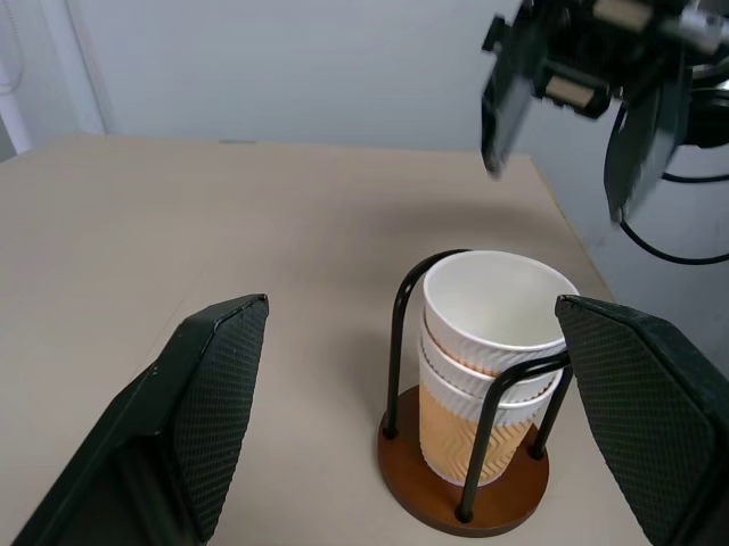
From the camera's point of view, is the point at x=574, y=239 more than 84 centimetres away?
no
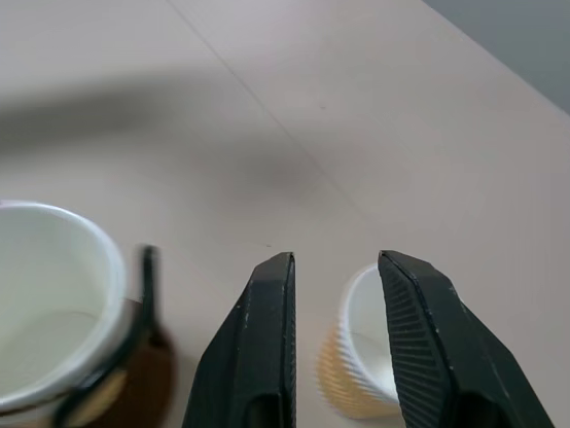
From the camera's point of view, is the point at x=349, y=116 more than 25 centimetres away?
yes
